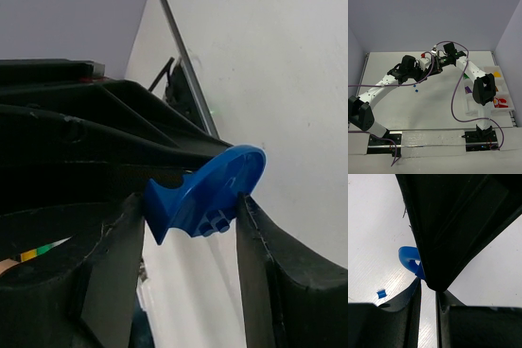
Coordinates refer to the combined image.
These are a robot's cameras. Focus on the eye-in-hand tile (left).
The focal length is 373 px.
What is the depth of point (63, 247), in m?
0.090
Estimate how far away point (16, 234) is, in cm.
13.3
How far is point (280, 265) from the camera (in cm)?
7.6
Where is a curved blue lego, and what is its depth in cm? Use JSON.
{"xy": [205, 193], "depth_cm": 12.9}
